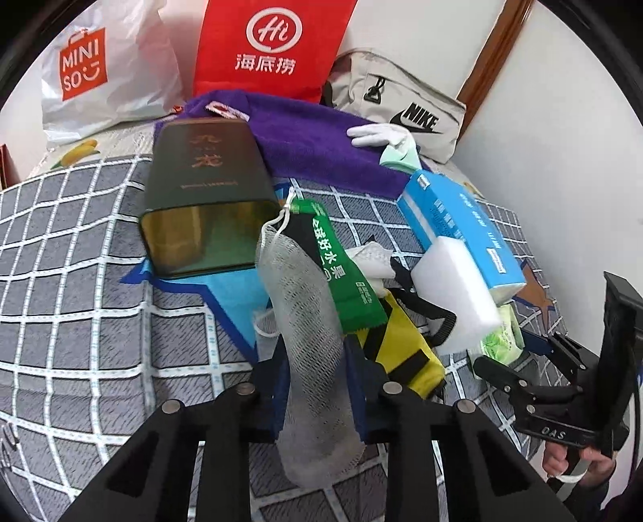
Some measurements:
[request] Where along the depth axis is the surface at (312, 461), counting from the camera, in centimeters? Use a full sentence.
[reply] In camera coordinates, the surface at (312, 461) has a depth of 9.4 cm.
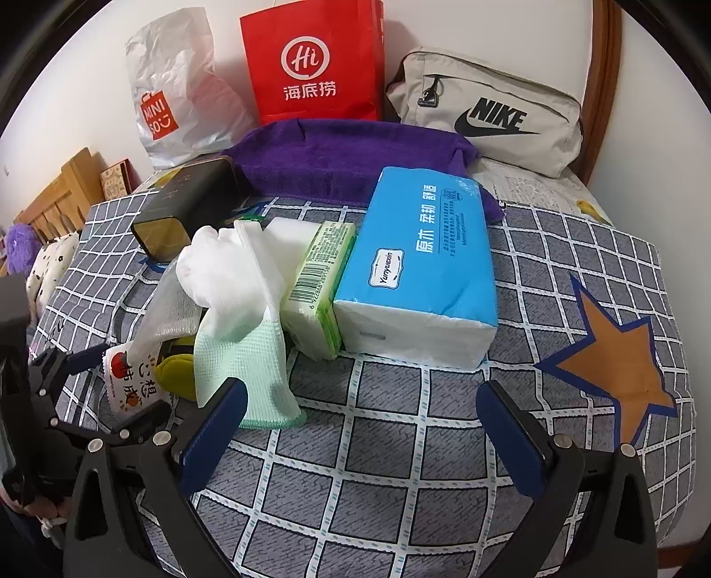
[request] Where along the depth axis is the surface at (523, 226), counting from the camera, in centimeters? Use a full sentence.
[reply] In camera coordinates, the surface at (523, 226) has a depth of 24.8 cm.
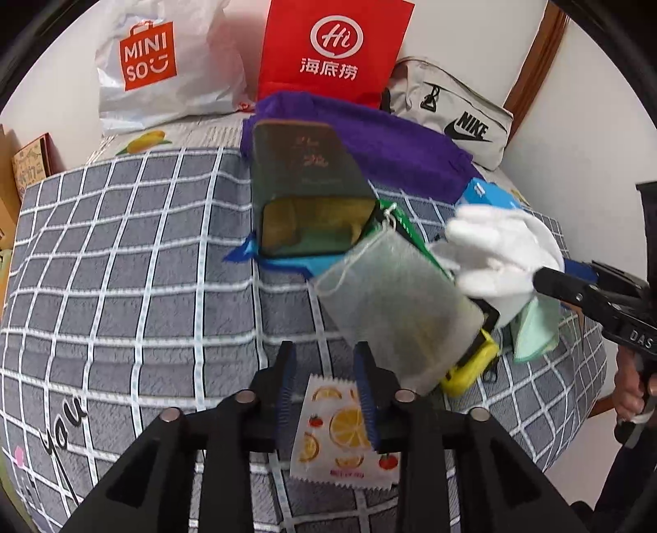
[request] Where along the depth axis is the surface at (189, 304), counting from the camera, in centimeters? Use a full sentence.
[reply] In camera coordinates, the surface at (189, 304) has a depth of 14.8 cm.
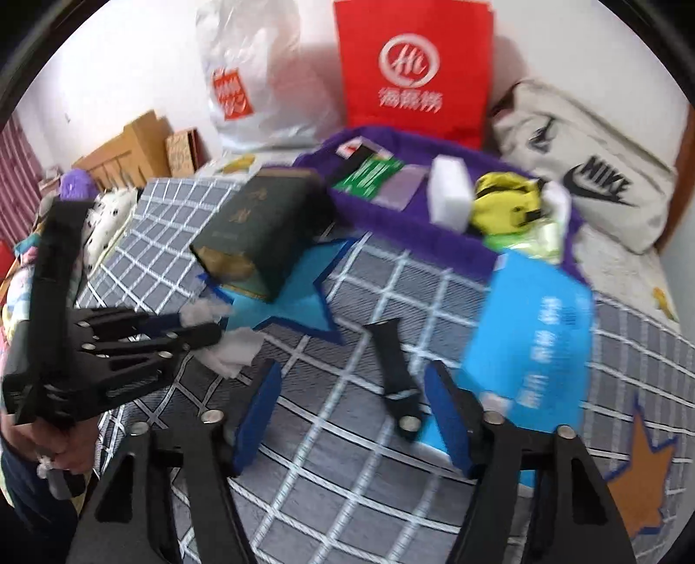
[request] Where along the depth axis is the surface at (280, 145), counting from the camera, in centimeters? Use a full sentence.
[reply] In camera coordinates, the surface at (280, 145) has a depth of 40.8 cm.
